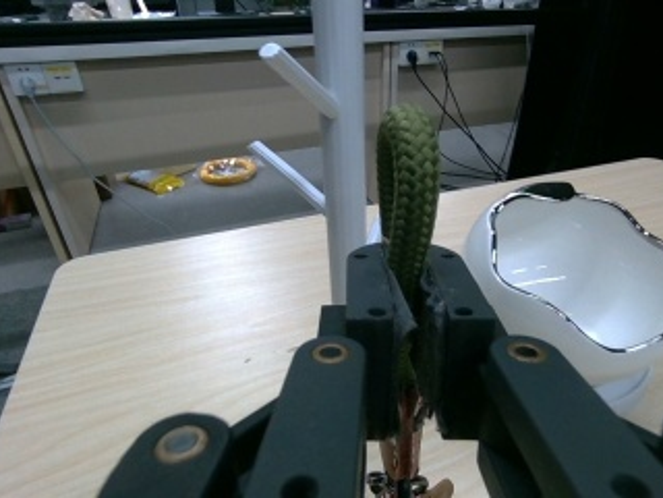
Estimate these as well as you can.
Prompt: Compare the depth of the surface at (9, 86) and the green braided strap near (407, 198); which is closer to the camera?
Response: green braided strap near (407, 198)

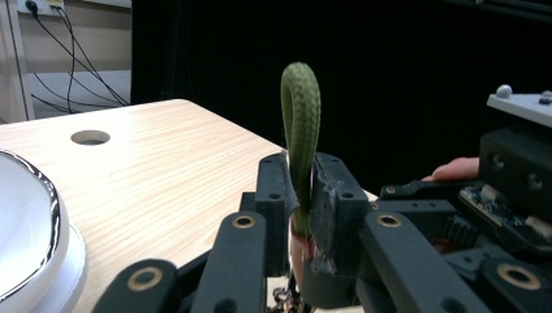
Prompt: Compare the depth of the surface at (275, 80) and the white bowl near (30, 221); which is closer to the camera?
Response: white bowl near (30, 221)

